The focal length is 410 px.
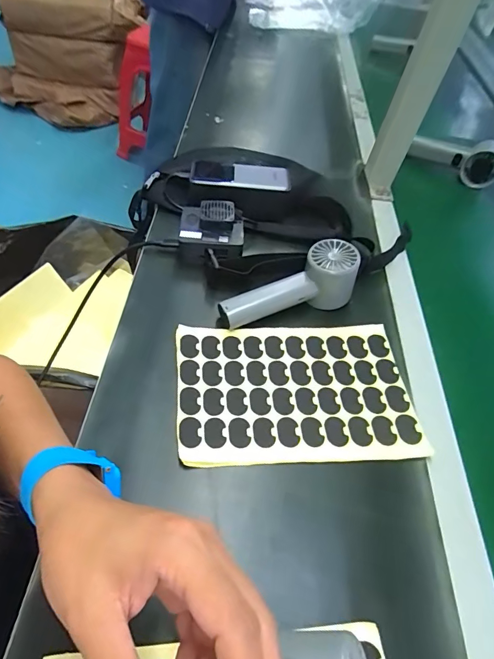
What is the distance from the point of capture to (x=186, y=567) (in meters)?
0.148

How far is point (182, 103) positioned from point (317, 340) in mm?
1051

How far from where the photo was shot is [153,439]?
34.2 centimetres

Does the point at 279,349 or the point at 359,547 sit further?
the point at 279,349

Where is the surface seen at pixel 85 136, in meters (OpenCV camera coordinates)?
(-0.881, -1.026, 2.228)

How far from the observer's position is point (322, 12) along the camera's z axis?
1213mm

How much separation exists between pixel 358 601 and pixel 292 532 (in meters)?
0.065

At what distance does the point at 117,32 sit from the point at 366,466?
2403 millimetres

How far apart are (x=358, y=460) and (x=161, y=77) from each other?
4.058 feet

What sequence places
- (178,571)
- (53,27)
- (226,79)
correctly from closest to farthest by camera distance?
(178,571) → (226,79) → (53,27)

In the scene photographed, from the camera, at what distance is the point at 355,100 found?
0.895 m

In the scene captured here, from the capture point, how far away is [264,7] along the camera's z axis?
131.6cm

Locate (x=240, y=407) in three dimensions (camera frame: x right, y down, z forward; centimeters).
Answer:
(-0.7, 7.5, 37.4)

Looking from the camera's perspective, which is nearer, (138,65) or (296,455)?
(296,455)

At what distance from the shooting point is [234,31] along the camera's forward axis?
1150 mm

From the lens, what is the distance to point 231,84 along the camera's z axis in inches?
40.61

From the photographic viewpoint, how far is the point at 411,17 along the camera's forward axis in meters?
1.440

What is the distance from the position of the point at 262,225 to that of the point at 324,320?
18.0 cm

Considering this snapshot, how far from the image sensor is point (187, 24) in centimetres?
108.0

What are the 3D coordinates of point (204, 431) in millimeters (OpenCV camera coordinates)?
(-38, 93, 353)

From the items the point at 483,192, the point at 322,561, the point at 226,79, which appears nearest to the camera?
the point at 322,561

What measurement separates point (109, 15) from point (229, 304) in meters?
2.321
